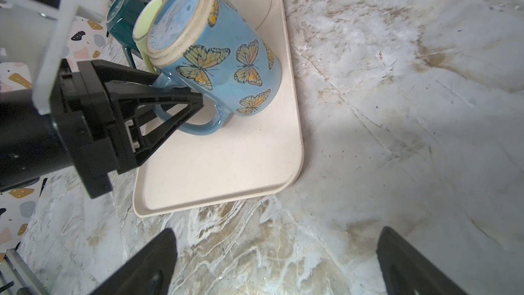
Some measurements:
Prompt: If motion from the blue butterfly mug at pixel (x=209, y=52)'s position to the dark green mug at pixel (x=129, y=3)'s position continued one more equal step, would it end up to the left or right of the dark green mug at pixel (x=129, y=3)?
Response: left

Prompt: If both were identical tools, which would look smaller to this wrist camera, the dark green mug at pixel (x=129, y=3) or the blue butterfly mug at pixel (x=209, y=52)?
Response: the dark green mug

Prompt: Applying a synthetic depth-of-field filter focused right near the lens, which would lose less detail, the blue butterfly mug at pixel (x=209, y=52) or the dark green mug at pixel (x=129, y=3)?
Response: the blue butterfly mug

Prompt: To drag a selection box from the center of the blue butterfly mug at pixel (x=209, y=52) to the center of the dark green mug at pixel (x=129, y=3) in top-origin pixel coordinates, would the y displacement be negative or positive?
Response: negative

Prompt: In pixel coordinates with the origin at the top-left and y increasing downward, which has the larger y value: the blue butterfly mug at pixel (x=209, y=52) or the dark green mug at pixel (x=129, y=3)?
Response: the blue butterfly mug

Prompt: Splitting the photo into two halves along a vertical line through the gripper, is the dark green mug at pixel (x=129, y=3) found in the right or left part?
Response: left

